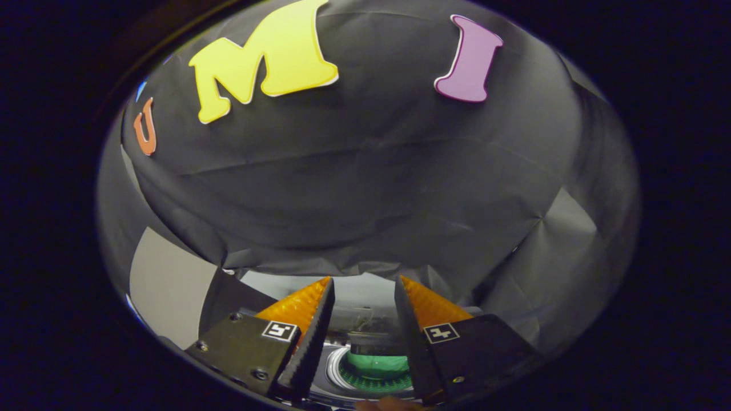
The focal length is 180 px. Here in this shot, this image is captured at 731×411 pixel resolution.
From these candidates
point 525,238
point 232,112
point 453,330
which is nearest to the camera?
point 453,330

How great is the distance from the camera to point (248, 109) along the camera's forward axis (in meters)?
0.245

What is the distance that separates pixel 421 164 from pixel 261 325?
0.396 meters

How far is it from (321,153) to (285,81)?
190 millimetres

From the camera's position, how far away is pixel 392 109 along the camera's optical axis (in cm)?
28.4

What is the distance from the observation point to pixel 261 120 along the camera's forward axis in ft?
0.895

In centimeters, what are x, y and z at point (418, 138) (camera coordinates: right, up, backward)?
(9.3, 15.7, -32.9)

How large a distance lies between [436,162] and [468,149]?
0.082 metres

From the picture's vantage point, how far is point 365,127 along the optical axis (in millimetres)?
314

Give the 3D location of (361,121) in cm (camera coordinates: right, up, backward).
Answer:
(-1.7, 18.2, -30.4)

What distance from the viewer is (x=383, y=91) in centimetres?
25.4

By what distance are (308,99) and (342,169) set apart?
188 mm

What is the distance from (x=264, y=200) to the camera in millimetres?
454

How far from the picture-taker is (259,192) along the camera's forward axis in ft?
1.401

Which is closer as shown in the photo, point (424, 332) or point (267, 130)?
point (424, 332)

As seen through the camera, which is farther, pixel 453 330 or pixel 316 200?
pixel 316 200

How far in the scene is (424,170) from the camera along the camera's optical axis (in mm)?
386
